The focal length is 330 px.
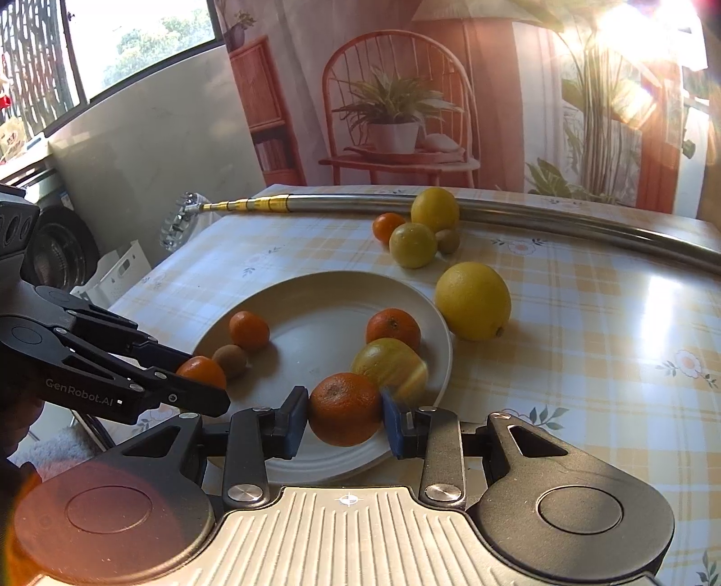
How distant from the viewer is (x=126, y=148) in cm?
107.5

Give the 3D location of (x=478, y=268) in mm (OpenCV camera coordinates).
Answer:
(96, -33, 227)

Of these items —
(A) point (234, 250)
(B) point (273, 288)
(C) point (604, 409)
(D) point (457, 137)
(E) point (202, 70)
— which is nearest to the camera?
(C) point (604, 409)

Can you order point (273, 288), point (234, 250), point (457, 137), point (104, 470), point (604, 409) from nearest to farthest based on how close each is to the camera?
point (104, 470) → point (604, 409) → point (273, 288) → point (234, 250) → point (457, 137)

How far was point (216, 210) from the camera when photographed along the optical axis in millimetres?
622

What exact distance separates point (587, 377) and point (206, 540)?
0.24 meters

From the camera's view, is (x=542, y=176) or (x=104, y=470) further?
(x=542, y=176)

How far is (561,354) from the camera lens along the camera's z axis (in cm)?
21.2

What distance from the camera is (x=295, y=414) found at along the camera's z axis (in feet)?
0.37

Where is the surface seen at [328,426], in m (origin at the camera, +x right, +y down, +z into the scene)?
(-0.007, 0.045, 0.130)

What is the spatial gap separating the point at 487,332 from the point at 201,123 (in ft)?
4.44

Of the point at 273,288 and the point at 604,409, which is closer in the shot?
the point at 604,409

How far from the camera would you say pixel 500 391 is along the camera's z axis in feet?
0.67

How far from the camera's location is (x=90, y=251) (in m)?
1.15

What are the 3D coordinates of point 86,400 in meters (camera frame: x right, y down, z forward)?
(-0.115, 0.038, 0.113)

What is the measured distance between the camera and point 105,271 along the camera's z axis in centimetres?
112.0

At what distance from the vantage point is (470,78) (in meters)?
0.57

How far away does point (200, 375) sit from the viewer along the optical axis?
0.20 m

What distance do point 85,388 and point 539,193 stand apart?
85.2 centimetres

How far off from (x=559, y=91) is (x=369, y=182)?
0.58 meters

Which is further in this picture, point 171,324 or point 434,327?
point 171,324

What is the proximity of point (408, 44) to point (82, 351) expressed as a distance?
0.83 meters

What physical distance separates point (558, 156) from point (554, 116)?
9.4 centimetres
